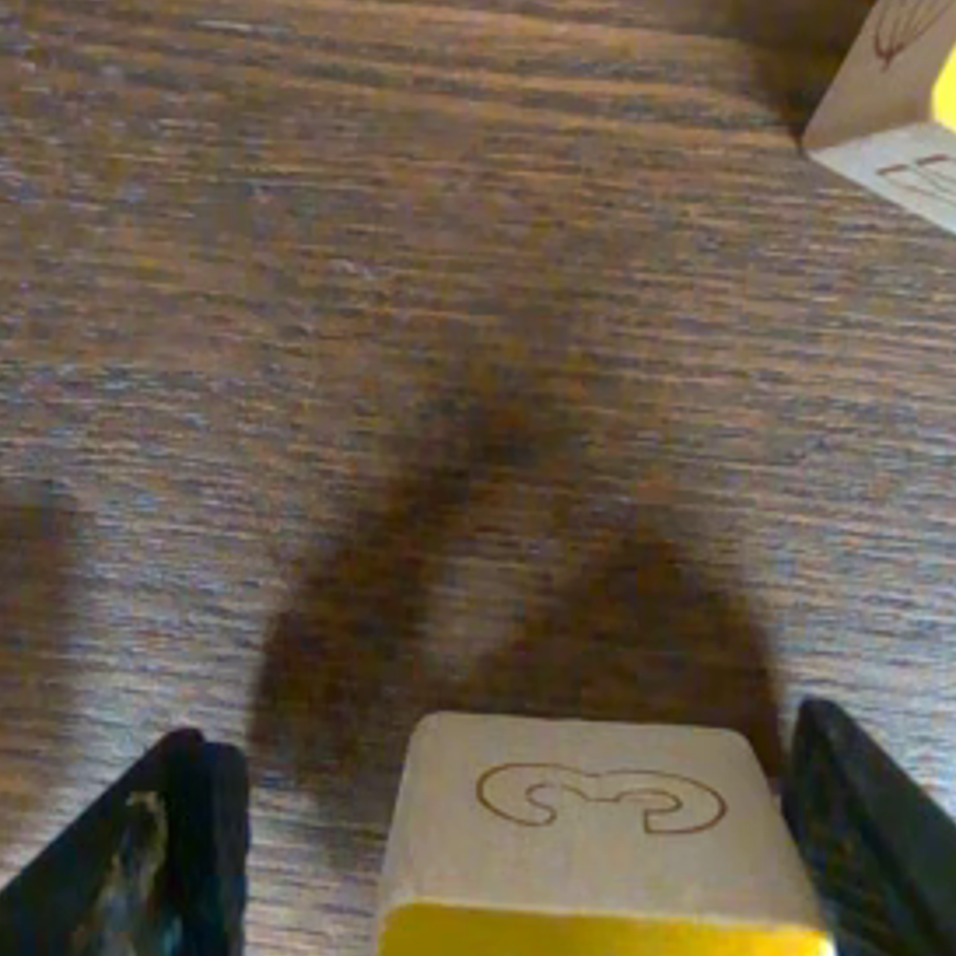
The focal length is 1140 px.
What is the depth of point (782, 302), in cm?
9.7
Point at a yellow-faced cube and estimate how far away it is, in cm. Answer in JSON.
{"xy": [600, 849], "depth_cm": 7.9}
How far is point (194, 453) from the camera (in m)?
0.10
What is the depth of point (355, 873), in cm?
10.5
